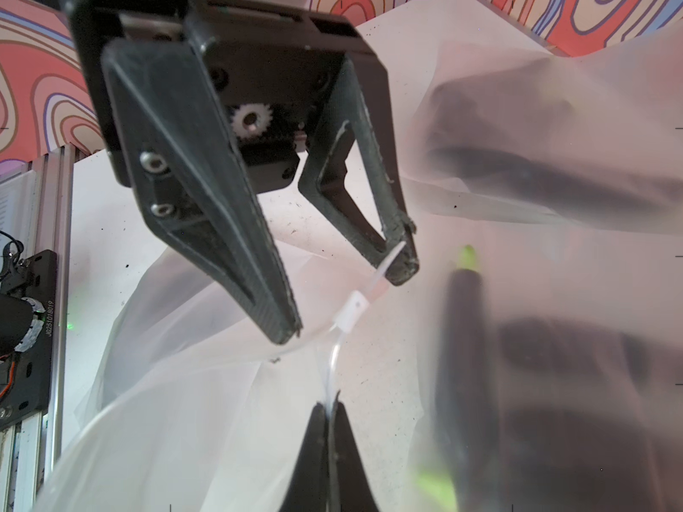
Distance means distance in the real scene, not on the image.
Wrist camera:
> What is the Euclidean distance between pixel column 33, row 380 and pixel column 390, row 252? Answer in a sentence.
The distance is about 41.9 cm.
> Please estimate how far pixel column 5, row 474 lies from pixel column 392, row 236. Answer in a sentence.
It's about 44.2 cm.
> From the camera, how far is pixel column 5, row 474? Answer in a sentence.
The depth is 27.3 cm.
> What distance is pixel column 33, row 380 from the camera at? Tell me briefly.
Somewhere near 29.9 cm.
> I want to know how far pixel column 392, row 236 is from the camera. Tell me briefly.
About 11.5 cm.
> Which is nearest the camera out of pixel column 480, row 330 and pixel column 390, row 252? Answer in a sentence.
It's pixel column 390, row 252.
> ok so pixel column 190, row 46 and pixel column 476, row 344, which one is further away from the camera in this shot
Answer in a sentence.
My answer is pixel column 476, row 344.
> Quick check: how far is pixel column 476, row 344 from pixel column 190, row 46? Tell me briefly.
Estimated: 27.4 cm.
